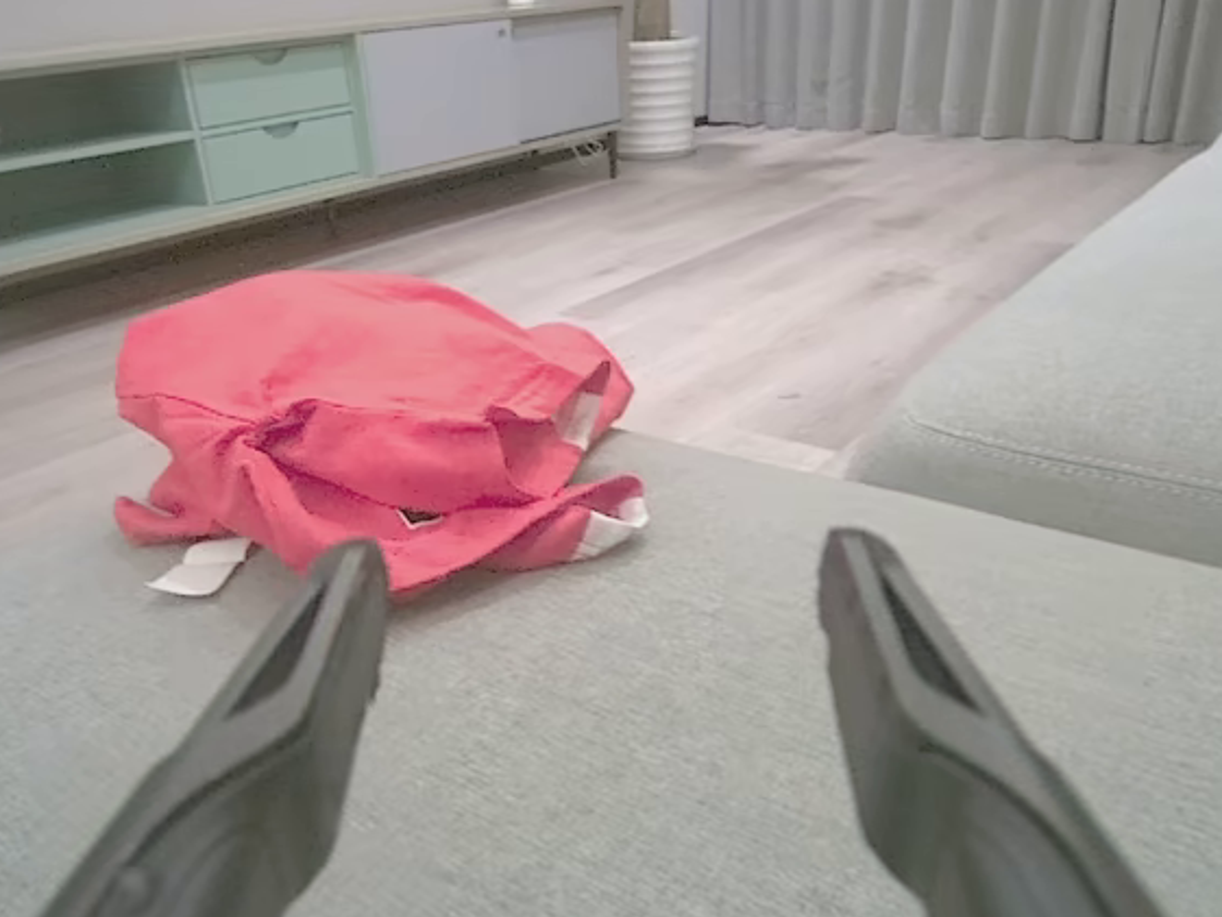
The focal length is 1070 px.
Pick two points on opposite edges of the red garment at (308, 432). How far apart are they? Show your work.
Actual size ≈ 19.7 cm
Edges: (149, 432), (602, 432)
Size in pixels = 602 - 149 = 453 px
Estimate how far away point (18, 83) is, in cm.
204.2
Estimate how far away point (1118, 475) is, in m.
0.554
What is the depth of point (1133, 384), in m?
0.599
